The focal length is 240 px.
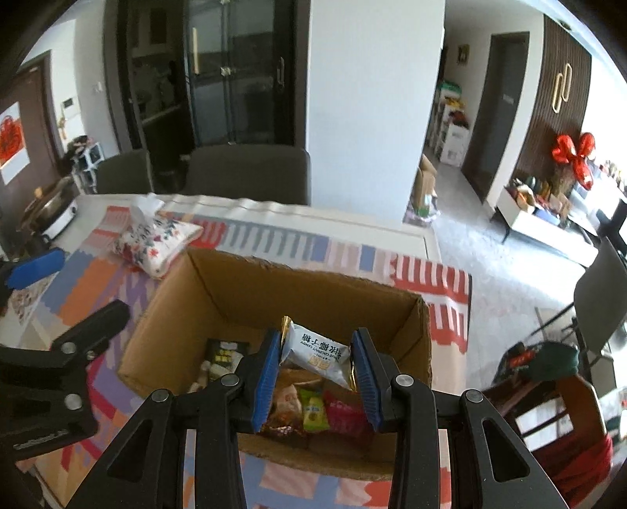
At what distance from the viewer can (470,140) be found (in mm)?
2370

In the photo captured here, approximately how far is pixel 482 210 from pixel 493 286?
1.085 metres

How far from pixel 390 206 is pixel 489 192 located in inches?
61.47

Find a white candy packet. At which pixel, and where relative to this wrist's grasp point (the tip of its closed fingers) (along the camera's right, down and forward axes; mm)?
(317, 354), offset (-1, 6, -13)

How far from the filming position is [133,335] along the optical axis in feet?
0.497

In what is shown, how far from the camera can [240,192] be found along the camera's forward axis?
0.576 m

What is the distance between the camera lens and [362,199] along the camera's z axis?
1.321 meters

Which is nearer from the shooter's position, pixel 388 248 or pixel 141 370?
pixel 141 370

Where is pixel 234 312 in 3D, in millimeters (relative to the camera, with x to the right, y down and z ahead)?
(-104, 54, 290)

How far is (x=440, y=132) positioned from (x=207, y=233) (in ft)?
11.528

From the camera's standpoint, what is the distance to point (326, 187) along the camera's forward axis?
131.3 cm

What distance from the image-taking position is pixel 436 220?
1794mm

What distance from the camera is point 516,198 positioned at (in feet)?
4.626

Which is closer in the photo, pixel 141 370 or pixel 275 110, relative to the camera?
pixel 141 370

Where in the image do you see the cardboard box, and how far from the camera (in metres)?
(220, 289), 0.254 metres

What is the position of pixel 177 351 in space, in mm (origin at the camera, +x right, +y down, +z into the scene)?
(-147, 87, 213)

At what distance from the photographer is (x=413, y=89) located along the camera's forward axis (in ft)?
2.654

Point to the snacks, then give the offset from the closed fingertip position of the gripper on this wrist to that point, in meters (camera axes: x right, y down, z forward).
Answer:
(313, 410), offset (-0.005, 0.106, 0.085)

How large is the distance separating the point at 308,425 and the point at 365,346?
0.163 m

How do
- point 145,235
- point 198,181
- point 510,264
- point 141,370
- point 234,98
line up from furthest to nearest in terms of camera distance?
point 510,264 > point 234,98 > point 198,181 > point 145,235 > point 141,370
